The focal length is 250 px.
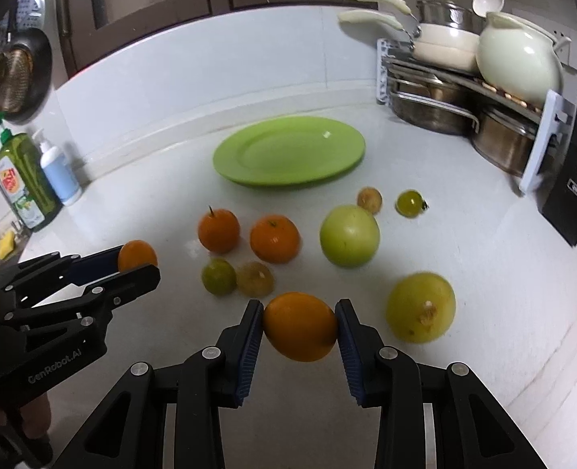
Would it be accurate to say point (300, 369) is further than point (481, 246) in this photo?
No

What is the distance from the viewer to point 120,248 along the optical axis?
15.4cm

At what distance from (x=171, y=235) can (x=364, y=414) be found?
9.88 inches

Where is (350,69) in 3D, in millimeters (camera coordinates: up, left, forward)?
(371, -134, 454)

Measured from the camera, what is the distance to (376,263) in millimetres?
201

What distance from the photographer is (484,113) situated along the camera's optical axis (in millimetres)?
280

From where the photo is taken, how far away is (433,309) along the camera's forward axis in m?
0.119

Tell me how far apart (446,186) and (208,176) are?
32.4 cm

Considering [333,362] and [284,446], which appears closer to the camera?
[284,446]

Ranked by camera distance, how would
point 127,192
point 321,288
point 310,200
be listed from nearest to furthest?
point 321,288
point 310,200
point 127,192

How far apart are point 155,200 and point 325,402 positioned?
323mm

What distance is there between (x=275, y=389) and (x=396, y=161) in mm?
311

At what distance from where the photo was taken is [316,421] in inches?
4.76

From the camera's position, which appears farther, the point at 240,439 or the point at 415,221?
the point at 415,221

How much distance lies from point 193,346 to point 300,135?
343 millimetres

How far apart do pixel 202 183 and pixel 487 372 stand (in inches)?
14.89

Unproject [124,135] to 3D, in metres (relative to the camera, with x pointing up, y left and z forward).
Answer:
(0.212, 0.354, 0.415)

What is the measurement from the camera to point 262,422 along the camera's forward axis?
123mm

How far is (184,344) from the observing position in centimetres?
16.7

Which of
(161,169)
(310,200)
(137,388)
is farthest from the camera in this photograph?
(161,169)

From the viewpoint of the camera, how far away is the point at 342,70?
45.3cm

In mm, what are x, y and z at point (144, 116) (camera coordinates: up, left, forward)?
(244, 299, 406)

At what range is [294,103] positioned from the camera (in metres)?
0.474
